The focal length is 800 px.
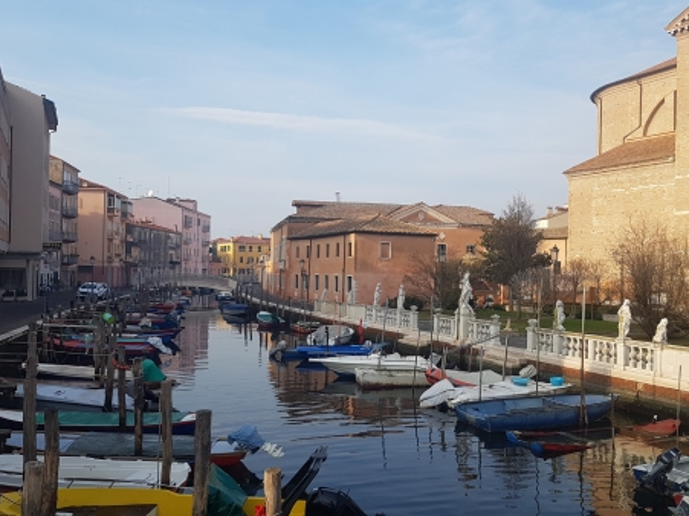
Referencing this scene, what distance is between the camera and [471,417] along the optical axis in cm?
1752

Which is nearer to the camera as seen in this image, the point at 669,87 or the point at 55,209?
the point at 669,87

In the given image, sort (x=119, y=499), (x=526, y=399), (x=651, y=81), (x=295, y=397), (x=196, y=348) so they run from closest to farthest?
(x=119, y=499) < (x=526, y=399) < (x=295, y=397) < (x=196, y=348) < (x=651, y=81)

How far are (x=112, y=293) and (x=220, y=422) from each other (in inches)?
1664

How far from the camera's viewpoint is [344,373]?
2686 cm

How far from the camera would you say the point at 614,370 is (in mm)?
19537

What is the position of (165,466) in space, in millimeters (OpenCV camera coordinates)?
(-2426, 2837, 10968)

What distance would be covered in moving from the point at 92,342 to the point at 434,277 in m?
20.8

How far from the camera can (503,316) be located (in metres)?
39.0

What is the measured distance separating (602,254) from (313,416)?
25669 millimetres

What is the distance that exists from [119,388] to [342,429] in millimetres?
5124

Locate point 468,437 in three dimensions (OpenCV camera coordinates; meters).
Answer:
(2.72, 3.94, 17.39)

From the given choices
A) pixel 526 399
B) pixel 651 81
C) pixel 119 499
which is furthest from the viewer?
pixel 651 81

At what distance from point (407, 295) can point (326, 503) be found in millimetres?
37988

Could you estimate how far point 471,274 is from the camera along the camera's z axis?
1852 inches

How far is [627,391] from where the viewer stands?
61.8ft

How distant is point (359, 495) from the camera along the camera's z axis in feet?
42.4

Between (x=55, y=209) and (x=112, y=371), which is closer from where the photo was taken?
(x=112, y=371)

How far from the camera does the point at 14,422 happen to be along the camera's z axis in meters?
15.3

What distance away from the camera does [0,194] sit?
37.1 meters

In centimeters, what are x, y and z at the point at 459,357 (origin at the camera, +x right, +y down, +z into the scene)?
(400, 349, 2763)

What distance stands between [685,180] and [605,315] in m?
7.10
